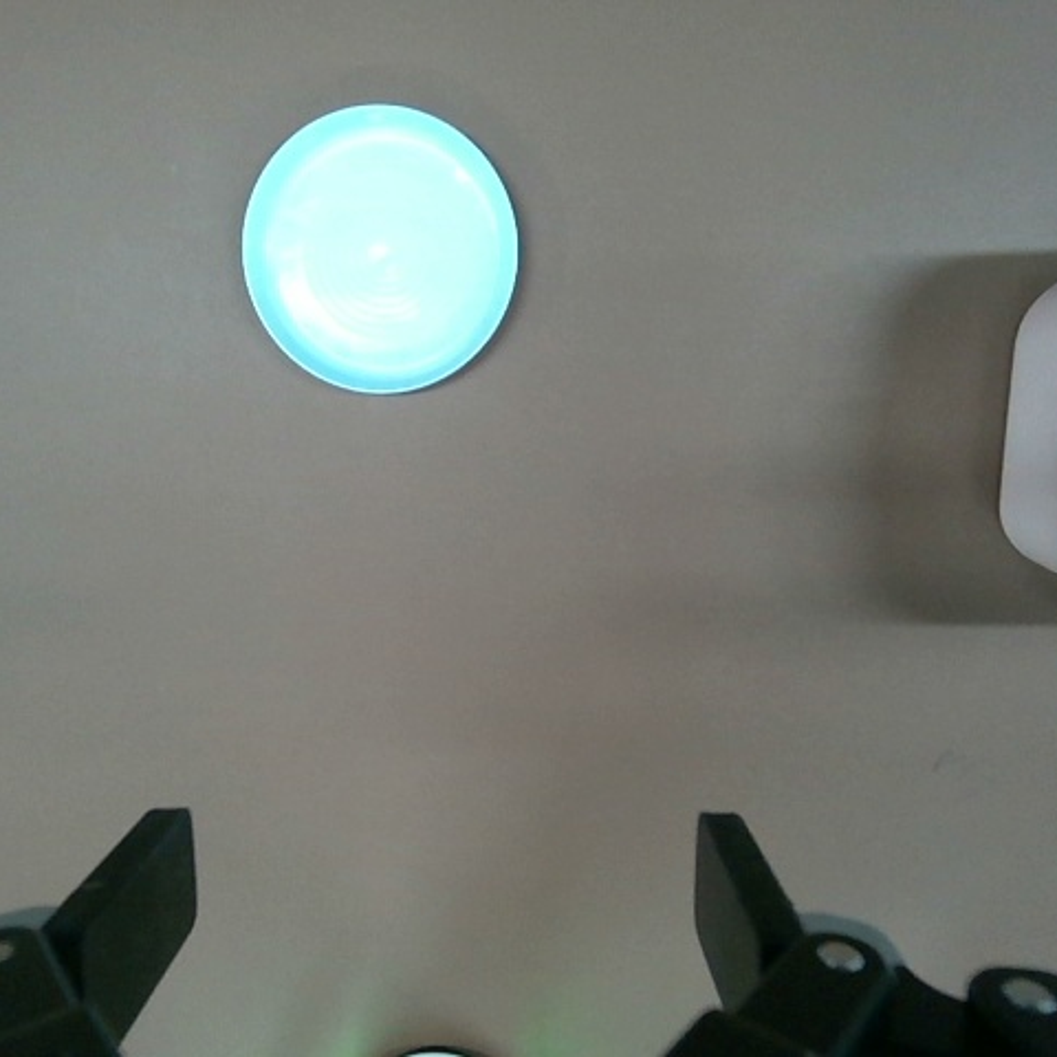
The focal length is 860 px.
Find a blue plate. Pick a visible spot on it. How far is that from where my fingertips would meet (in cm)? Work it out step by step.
Where the fingertips would meet: pixel (444, 860), depth ≈ 16.4 cm
Blue plate: pixel (382, 247), depth ≈ 57.9 cm
Ahead = object depth - fingertip depth = 57.9 - 16.4 = 41.5 cm
Right of the fingertips ≈ -6.9 cm
Down from the fingertips ≈ -26.0 cm
Distance = sqrt(ahead^2 + right^2 + down^2) = sqrt(41.5^2 + (-6.9)^2 + (-26.0)^2) = 49.5 cm
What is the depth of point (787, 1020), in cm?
9.0
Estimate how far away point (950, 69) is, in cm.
54.9
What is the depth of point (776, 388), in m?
0.592
